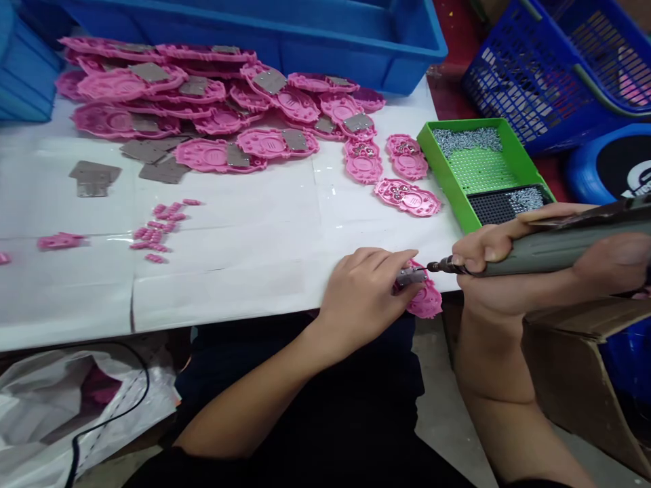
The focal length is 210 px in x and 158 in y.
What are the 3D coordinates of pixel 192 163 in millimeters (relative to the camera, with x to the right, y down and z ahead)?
(-150, -123, 274)

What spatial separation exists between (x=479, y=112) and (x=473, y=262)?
40.0 cm

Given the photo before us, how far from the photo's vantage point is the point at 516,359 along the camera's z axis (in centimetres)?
19.2

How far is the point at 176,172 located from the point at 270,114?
154 mm

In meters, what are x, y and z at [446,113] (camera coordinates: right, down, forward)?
(0.202, -0.287, 0.332)

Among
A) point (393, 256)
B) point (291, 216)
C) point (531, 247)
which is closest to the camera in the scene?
point (531, 247)

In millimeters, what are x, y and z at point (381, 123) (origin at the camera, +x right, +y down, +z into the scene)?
(86, -241, 317)

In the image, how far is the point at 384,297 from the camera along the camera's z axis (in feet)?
0.634

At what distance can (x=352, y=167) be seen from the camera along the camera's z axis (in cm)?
28.5

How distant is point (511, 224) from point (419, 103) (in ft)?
1.173

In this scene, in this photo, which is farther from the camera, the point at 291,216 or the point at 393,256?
the point at 291,216

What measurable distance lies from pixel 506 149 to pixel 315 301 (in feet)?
1.351

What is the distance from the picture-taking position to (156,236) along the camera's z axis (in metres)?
0.252

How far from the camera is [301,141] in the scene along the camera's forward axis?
0.280 m

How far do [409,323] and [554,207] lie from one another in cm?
39.8

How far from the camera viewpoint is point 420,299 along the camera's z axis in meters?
0.246

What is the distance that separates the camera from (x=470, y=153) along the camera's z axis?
302 millimetres

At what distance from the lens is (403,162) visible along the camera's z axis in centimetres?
29.6

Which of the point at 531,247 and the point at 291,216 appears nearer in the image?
the point at 531,247

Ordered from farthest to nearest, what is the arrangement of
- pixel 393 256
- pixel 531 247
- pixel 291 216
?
1. pixel 291 216
2. pixel 393 256
3. pixel 531 247

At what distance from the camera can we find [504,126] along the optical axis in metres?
0.295

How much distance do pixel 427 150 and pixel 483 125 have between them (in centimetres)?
11.3
